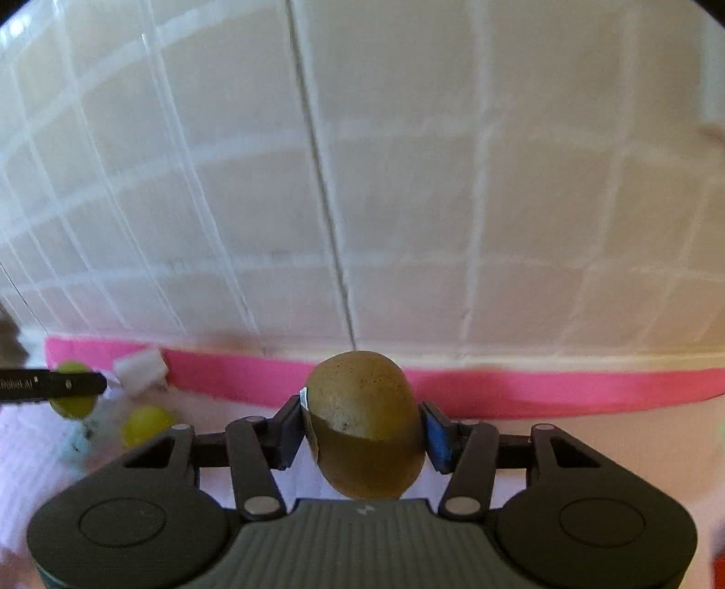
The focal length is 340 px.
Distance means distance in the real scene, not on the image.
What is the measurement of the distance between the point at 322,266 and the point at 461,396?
123mm

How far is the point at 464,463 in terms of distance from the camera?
68 millimetres

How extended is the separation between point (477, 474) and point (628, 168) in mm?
158

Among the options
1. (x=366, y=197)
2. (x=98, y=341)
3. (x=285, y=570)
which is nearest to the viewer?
(x=285, y=570)

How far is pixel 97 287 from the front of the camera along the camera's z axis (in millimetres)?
230

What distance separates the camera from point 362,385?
4.45 inches

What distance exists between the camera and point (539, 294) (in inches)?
7.16

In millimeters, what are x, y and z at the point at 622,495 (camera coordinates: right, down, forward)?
(52, 39, 44)

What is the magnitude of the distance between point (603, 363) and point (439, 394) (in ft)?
0.435

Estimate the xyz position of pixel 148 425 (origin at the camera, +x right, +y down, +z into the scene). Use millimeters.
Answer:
(-154, 91, 196)

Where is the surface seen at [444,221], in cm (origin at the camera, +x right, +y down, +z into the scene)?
(4.0, -3.6, 16.3)

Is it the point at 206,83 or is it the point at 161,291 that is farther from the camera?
the point at 161,291

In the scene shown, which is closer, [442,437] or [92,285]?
[442,437]

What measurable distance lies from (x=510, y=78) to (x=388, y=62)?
0.050 meters

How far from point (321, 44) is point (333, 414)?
0.144 metres

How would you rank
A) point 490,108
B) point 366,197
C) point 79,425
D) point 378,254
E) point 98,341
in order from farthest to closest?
1. point 98,341
2. point 79,425
3. point 378,254
4. point 366,197
5. point 490,108

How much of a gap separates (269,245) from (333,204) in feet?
0.151

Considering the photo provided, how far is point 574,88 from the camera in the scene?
0.106 meters

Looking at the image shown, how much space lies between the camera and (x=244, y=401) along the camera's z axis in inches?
9.29

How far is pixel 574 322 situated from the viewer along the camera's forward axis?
19.2cm

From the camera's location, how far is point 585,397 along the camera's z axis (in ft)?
0.631

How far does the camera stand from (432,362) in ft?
0.755

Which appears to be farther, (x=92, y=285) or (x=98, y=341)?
(x=98, y=341)
